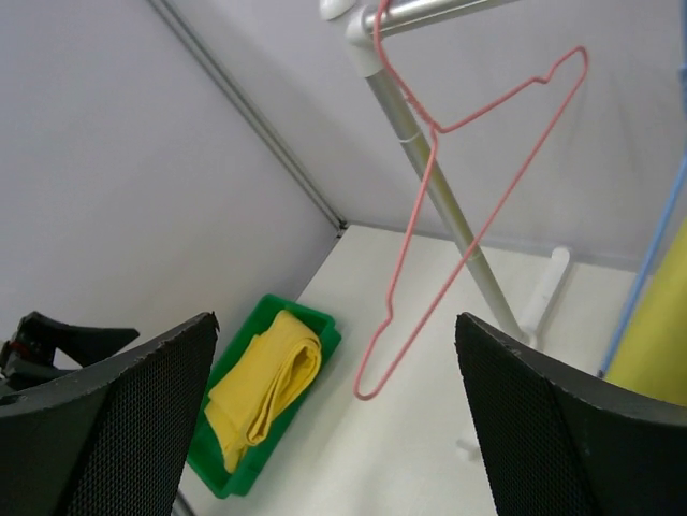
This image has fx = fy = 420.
dist the surface at (634,361) to the surface at (520,29): 0.382 meters
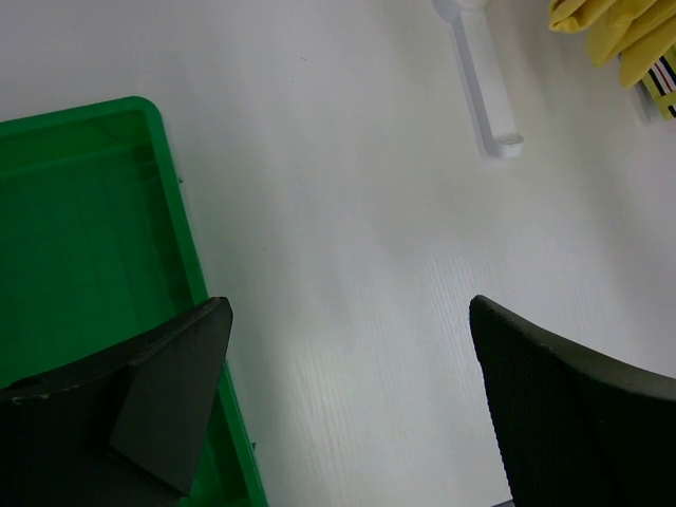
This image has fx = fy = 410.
dist the surface at (169,296) to the surface at (274,473): 0.189 meters
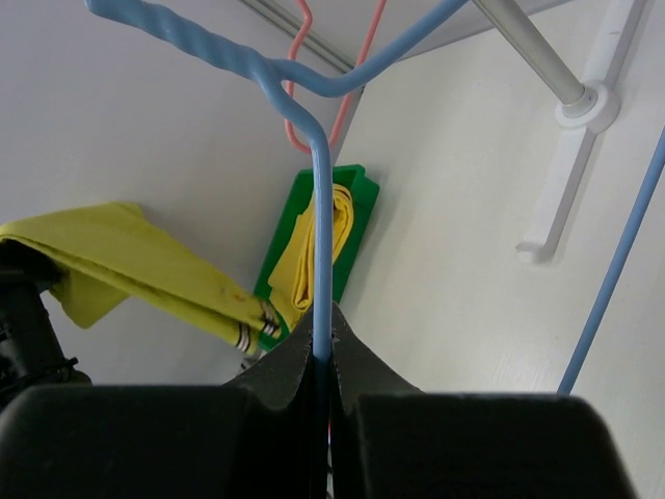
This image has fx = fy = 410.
dist the surface at (538,251) to the surface at (135,140): 0.714 meters
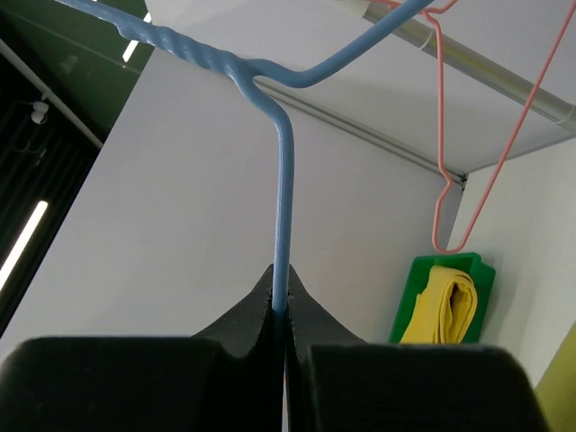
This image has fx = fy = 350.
dist the surface at (173,157) to the surface at (557,31): 0.813 meters
